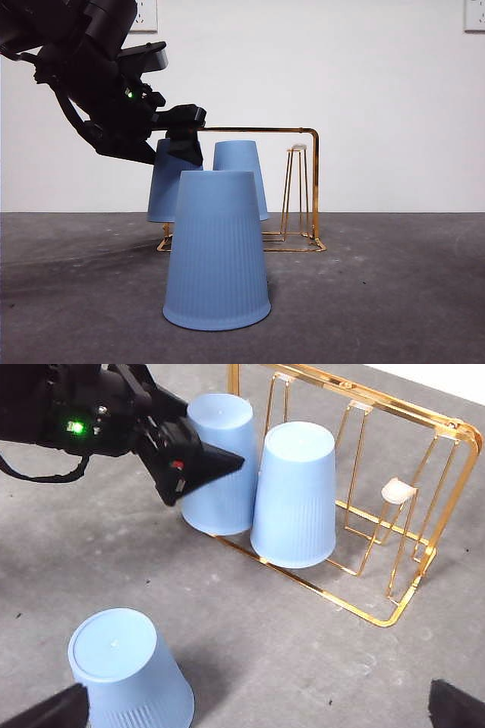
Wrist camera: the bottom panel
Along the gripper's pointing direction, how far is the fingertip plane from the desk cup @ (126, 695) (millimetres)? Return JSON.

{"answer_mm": 145}

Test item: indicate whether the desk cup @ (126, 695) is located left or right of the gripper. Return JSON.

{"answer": "left"}

